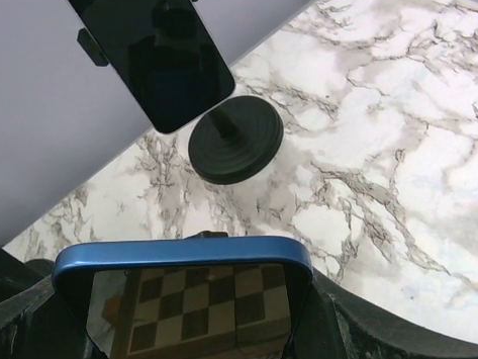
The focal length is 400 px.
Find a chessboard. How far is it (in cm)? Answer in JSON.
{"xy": [185, 321], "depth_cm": 12.4}
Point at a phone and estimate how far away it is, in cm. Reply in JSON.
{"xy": [139, 15], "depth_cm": 26.7}
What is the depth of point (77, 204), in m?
0.543
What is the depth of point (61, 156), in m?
0.564
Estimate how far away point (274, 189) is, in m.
0.403
